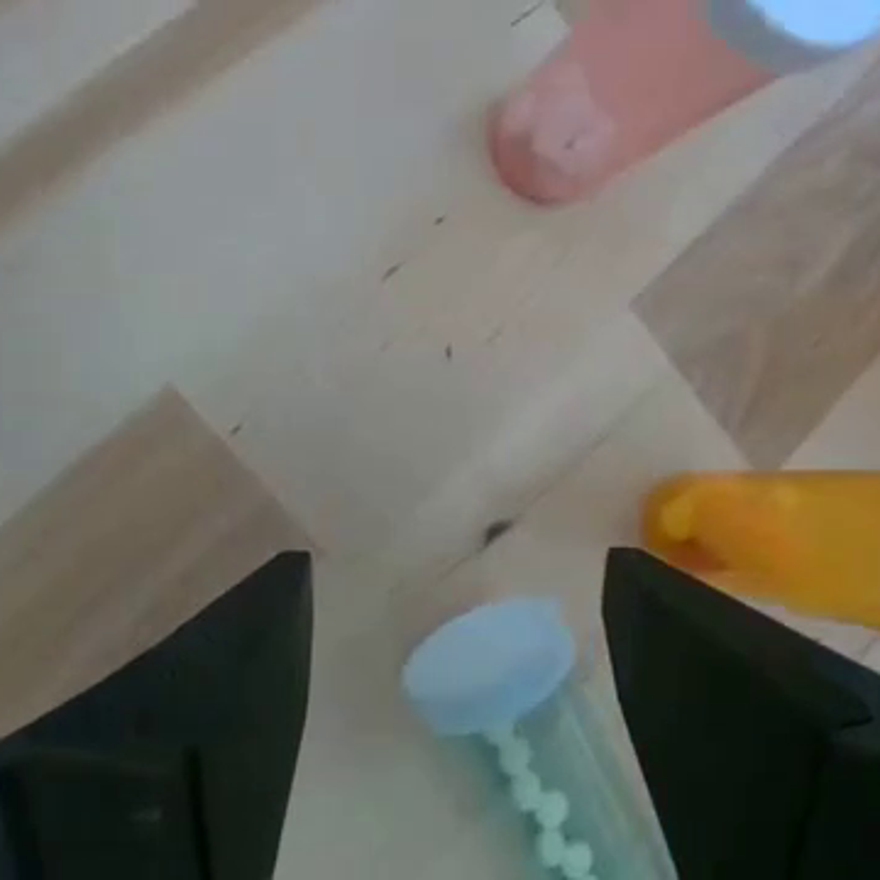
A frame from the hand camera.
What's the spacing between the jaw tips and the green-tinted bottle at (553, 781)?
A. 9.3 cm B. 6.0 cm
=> B
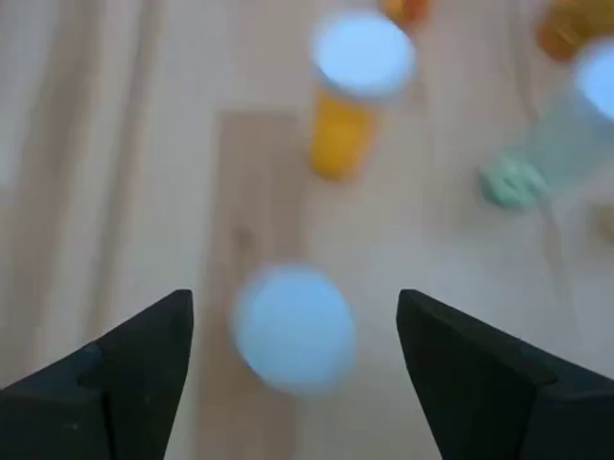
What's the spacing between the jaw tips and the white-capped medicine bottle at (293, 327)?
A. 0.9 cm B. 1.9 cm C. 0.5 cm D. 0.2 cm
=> B
